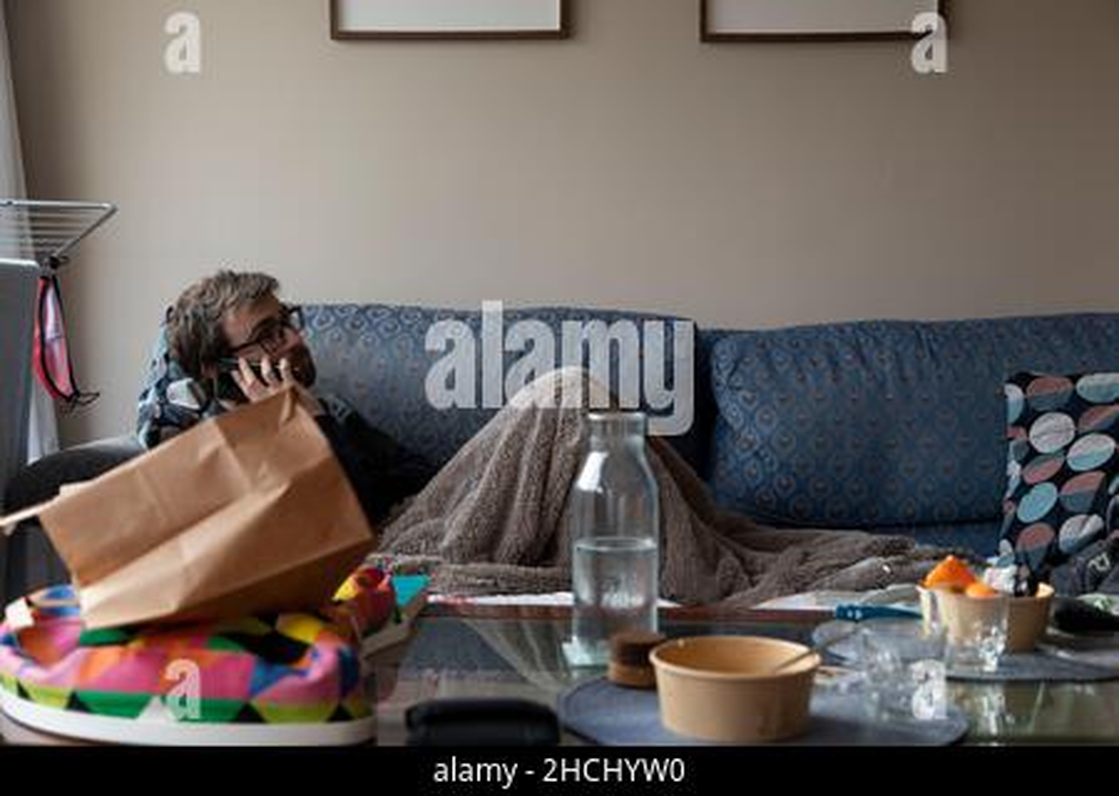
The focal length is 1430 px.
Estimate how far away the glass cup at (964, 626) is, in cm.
132.2
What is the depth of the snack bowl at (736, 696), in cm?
106.3
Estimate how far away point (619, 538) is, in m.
1.360
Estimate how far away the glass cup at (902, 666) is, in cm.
121.7
